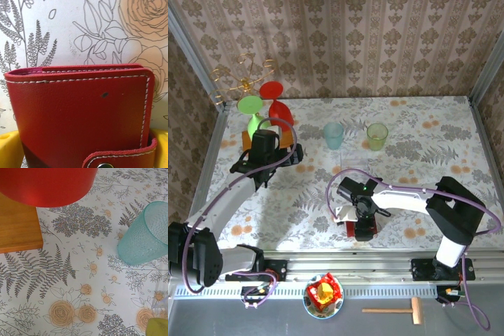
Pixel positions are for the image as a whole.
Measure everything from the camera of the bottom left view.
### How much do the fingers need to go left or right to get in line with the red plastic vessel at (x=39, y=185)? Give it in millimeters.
15 left

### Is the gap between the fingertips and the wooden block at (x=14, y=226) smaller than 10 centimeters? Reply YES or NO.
NO.

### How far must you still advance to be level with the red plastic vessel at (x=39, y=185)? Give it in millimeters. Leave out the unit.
34

